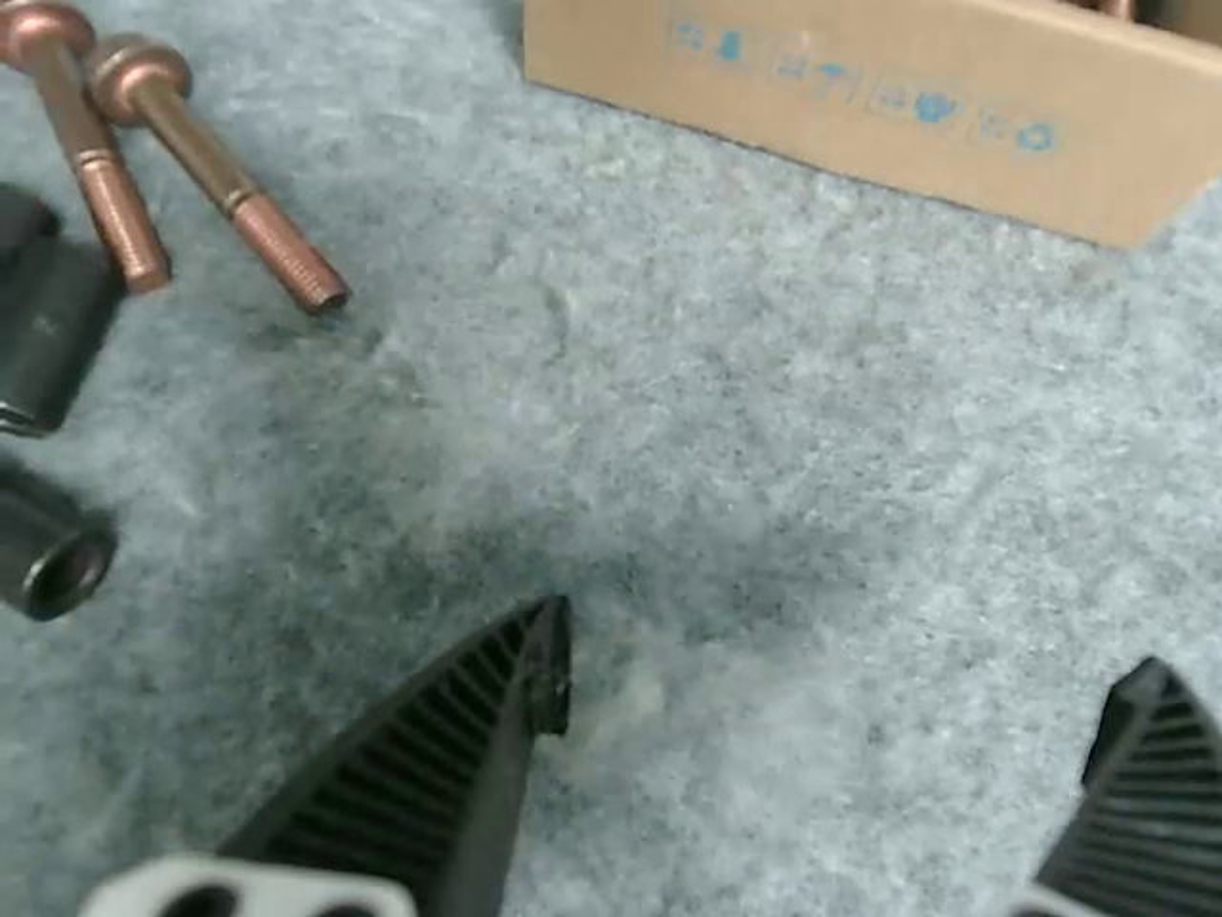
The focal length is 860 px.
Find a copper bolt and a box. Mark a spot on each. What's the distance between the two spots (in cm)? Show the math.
Copper bolt: pixel (138, 77), depth ≈ 17.9 cm
Box: pixel (1058, 115), depth ≈ 17.5 cm
Gap in the image plane ≈ 18.9 cm
Depth gap = 17.9 − 17.5 = 0.4 cm
Distance = √(gap in the image plane² + depth gap²) = √(18.9² + 0.4²) = 18.9 cm
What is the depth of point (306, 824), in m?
0.08
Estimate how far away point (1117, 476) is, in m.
0.18
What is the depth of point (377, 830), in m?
0.08
